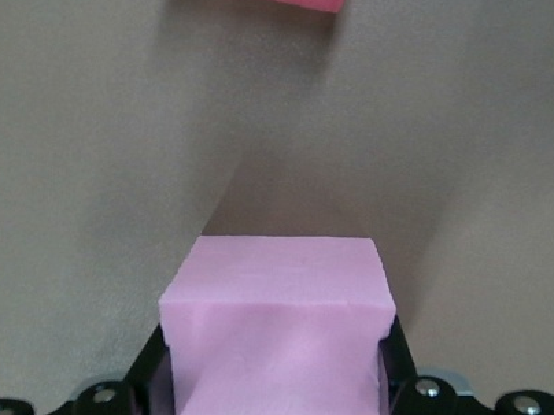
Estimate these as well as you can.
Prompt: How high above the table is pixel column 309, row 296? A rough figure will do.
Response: Its height is 5 cm.

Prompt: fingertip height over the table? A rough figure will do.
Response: The tips are 3 cm up.

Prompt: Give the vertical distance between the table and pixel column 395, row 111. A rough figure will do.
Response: It's 0 cm up.

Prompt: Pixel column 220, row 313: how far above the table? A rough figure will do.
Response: It's 6 cm up.

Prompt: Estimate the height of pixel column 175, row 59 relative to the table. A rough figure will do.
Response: Its height is 0 cm.

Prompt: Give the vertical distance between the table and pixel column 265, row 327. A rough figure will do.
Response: Its height is 6 cm.

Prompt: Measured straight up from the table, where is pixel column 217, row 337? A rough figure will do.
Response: It's 6 cm up.

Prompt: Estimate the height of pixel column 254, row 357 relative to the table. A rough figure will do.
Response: Its height is 6 cm.

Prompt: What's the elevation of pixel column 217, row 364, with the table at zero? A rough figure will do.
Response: It's 6 cm up.

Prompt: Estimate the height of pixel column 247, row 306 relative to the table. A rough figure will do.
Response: It's 6 cm up.

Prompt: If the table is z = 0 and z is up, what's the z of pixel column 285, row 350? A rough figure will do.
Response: It's 6 cm up.

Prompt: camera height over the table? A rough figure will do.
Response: It's 19 cm up.

